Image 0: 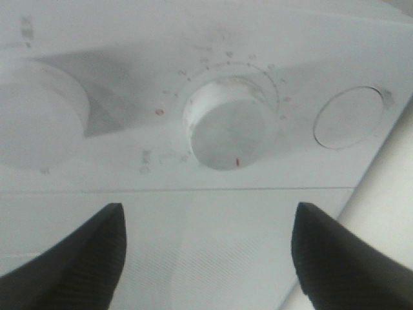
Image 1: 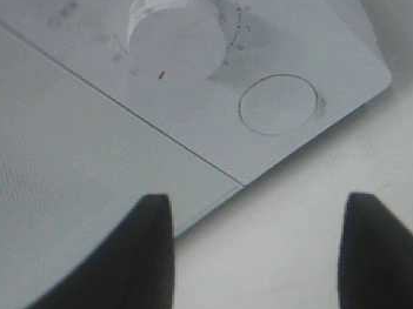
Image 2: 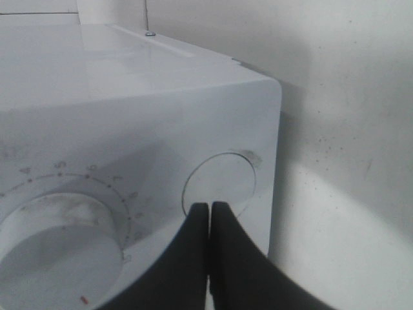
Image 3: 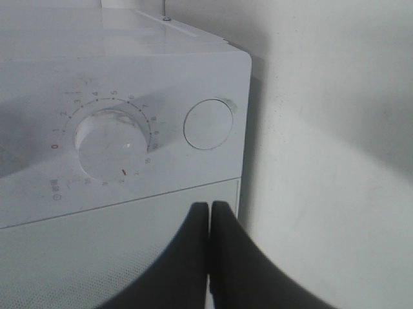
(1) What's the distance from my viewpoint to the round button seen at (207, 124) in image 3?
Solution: 21.0 centimetres
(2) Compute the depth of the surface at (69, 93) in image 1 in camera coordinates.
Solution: 24.7 centimetres
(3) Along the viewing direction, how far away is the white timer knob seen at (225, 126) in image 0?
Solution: 12.4 centimetres
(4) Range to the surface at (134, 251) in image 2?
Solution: 12.7 centimetres
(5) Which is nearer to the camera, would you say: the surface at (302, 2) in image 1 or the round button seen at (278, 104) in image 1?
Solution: The surface at (302, 2) in image 1
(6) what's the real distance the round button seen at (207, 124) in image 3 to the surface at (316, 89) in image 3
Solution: 6.9 centimetres
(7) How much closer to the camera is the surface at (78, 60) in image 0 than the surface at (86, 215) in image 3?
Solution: 8.7 centimetres
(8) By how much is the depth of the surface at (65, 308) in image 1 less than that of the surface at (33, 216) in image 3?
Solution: 10.8 centimetres
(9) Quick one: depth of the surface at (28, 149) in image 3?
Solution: 17.1 centimetres
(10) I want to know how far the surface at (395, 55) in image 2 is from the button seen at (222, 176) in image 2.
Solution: 7.5 centimetres
